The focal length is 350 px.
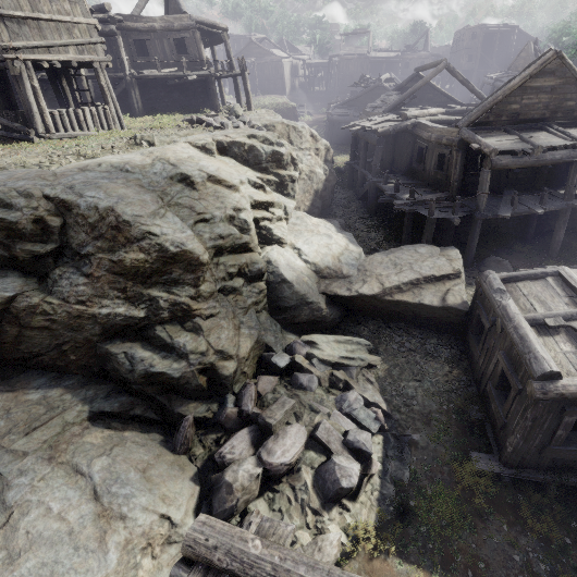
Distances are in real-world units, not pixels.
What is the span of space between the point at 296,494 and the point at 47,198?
8.72 m

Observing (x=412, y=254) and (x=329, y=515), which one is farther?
(x=412, y=254)

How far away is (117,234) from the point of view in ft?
27.6

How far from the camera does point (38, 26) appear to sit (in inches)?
495

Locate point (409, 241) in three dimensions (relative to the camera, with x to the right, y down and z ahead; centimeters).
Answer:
(635, -252, 1774)

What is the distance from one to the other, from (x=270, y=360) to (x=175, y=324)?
122 inches

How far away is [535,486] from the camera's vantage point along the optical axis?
843cm

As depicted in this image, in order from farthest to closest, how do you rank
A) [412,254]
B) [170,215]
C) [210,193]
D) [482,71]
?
[482,71], [412,254], [210,193], [170,215]

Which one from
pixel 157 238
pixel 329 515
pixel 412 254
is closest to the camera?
pixel 329 515

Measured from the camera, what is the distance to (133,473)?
26.0 ft

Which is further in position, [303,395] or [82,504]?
[303,395]

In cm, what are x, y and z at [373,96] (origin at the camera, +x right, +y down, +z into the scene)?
(869, -1956, 3368)

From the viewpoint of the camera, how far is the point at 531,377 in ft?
24.8

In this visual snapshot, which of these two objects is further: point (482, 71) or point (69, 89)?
point (482, 71)

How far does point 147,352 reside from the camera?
8985 millimetres

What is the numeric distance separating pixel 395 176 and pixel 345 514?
1804cm

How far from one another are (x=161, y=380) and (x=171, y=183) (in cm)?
570

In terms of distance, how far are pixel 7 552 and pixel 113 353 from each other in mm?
3780

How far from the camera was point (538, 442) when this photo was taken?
8.07 meters

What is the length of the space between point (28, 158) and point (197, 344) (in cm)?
760

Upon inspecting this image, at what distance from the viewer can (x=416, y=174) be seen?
1994 cm

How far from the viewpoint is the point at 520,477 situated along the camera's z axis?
8.46 meters

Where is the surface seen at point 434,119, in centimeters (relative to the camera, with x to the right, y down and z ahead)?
(861, -998, 1943)
